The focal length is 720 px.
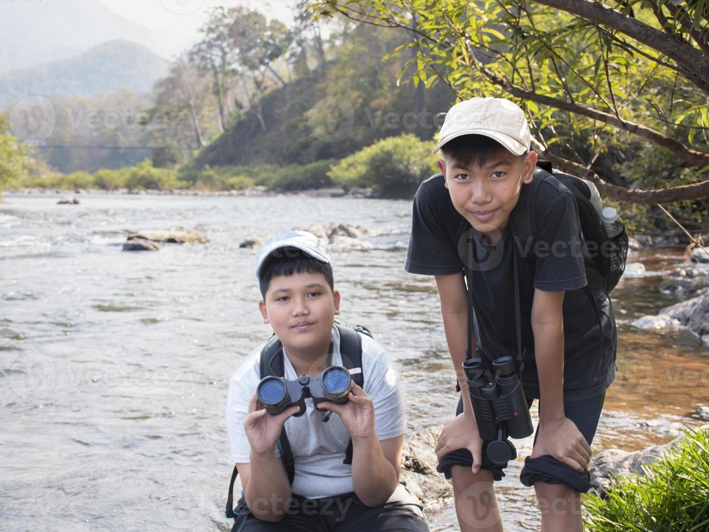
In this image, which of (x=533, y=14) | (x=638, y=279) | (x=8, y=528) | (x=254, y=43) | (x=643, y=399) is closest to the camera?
(x=533, y=14)

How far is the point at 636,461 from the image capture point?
3591mm

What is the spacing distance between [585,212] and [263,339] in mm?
6158

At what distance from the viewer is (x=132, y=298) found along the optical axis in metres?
10.7

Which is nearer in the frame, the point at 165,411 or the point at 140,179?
the point at 165,411

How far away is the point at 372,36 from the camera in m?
55.2

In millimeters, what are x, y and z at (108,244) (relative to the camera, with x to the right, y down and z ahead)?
(-5964, -511, 17678)

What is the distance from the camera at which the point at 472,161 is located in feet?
7.11

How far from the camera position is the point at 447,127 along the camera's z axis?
2201 mm

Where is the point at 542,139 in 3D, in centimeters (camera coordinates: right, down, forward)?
(90, -61, 345)

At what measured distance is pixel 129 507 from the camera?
13.5 feet

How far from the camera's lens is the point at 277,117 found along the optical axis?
6947cm

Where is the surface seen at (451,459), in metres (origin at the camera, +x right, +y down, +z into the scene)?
(0.32, 0.64, 2.38)

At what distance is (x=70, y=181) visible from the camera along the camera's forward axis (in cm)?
6152

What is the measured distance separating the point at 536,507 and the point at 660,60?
2.26m

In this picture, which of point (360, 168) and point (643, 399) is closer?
point (643, 399)

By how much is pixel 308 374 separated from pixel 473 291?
0.64 meters

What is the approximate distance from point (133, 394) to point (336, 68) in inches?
2198

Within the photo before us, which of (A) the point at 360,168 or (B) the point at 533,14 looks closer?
(B) the point at 533,14

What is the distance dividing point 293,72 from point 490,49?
2756 inches

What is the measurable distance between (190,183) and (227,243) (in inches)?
1665

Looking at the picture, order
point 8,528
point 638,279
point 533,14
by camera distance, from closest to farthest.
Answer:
point 533,14, point 8,528, point 638,279

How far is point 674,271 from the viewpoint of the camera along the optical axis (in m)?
10.8
